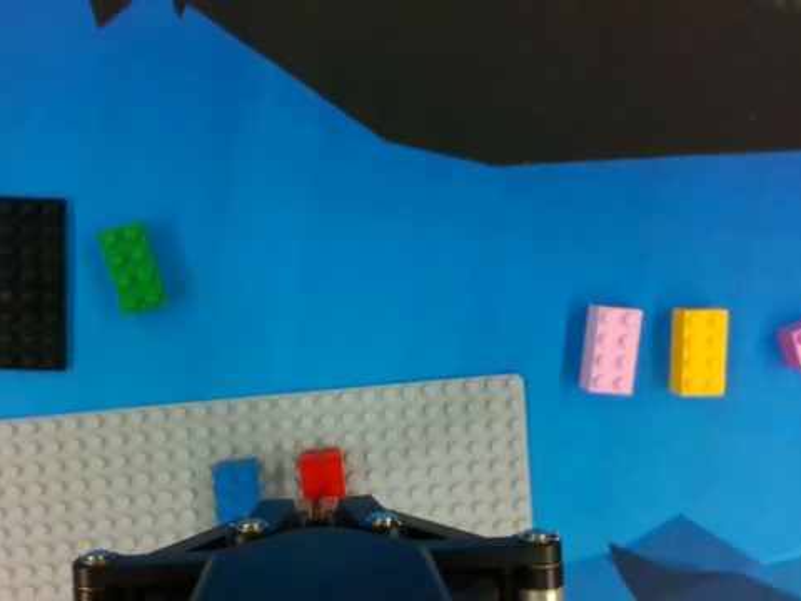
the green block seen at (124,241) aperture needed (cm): 1.7
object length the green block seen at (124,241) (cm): 3.1
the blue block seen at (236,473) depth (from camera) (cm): 28.1
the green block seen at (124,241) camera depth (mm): 274
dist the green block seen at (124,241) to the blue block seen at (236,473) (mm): 95
